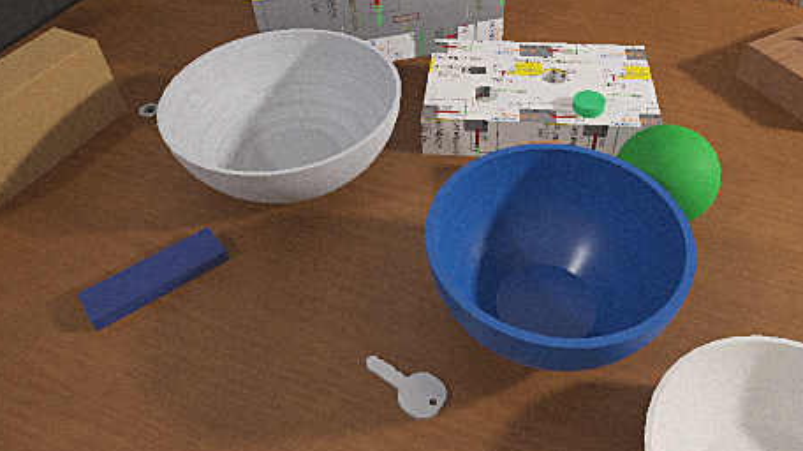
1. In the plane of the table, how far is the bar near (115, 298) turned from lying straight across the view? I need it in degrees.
36°
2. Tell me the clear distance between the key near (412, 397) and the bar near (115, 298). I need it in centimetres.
12.1 centimetres
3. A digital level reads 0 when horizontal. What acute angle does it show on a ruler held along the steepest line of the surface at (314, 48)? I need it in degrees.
75°
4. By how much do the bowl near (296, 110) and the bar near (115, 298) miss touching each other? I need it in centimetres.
2.5 centimetres
